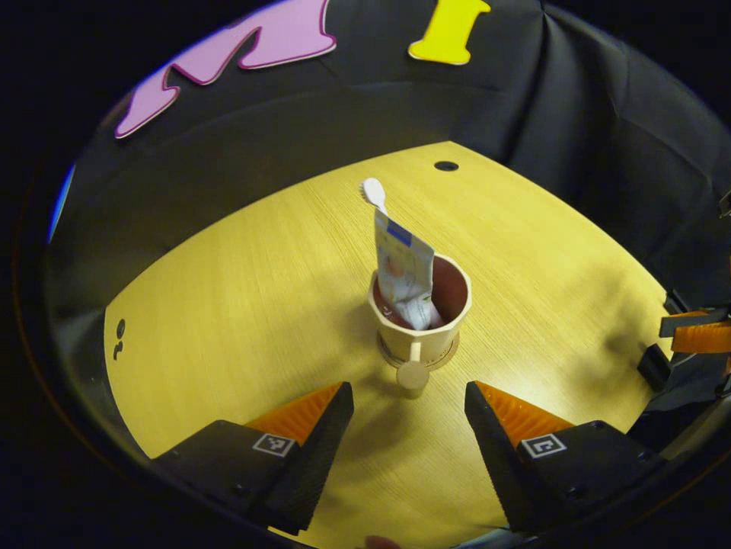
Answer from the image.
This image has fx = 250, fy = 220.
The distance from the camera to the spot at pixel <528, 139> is 0.50 metres.
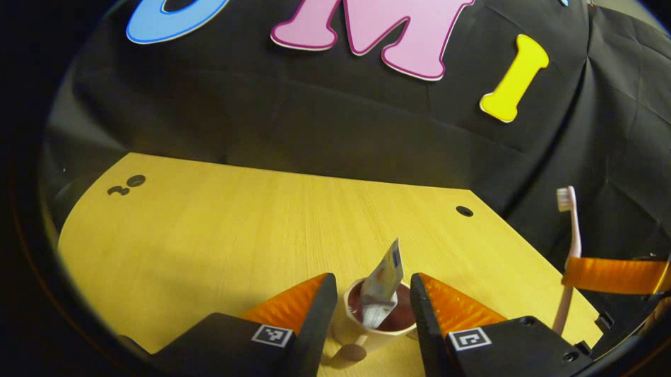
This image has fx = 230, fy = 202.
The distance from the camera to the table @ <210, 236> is 0.32 metres.
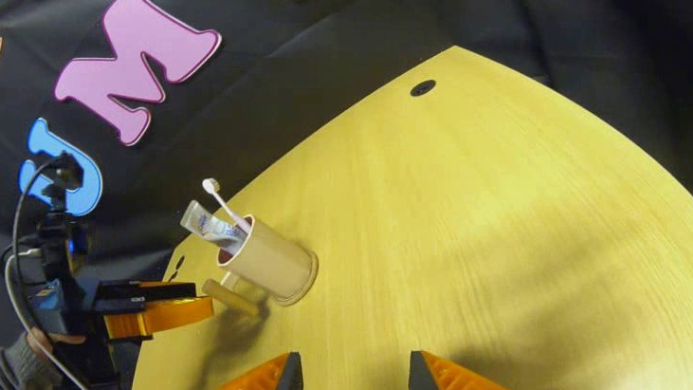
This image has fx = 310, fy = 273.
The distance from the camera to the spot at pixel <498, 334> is 0.17 metres.
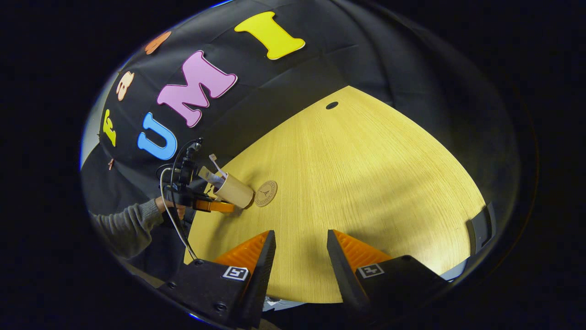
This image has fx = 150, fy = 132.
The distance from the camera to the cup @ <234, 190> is 0.38 metres.
